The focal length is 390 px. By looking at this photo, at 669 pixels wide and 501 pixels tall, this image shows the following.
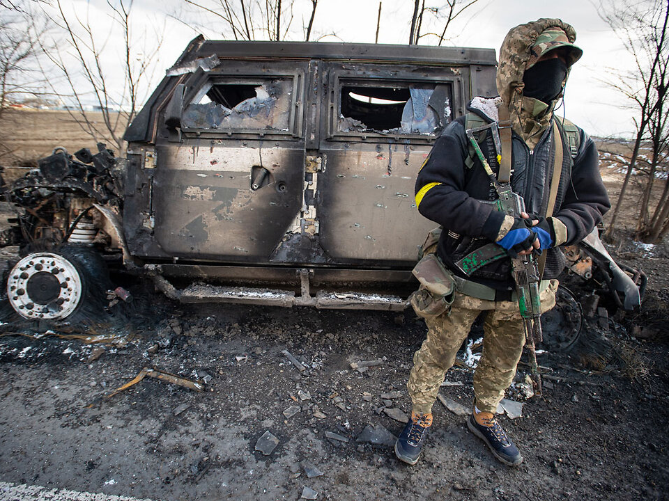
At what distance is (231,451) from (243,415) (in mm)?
299

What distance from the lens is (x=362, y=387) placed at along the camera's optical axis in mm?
2679

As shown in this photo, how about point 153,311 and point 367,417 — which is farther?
point 153,311

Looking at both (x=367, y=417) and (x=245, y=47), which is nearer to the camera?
(x=367, y=417)

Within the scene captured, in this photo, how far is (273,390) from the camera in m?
2.59

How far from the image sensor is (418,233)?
300 centimetres

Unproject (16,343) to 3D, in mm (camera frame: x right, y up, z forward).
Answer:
(-2445, -714, 2862)

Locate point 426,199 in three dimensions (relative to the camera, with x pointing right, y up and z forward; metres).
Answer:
(0.39, 0.22, 1.69)

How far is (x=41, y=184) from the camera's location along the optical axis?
305 cm

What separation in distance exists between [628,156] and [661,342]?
4.49 meters

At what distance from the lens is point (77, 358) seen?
2781mm

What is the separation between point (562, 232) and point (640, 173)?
5778 millimetres

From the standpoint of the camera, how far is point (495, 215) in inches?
63.2

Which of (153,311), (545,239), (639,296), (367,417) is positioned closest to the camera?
(545,239)

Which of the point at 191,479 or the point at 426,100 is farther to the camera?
the point at 426,100

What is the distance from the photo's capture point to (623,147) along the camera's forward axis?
291 inches

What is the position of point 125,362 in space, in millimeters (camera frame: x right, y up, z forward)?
(-1542, -827, 2775)

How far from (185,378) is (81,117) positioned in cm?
1464

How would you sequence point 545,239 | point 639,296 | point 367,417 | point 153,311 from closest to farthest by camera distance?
point 545,239 → point 367,417 → point 639,296 → point 153,311

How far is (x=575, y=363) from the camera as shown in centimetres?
304

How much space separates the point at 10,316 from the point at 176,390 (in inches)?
69.8

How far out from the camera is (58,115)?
12683 mm

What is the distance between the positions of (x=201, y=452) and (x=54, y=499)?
2.13 feet
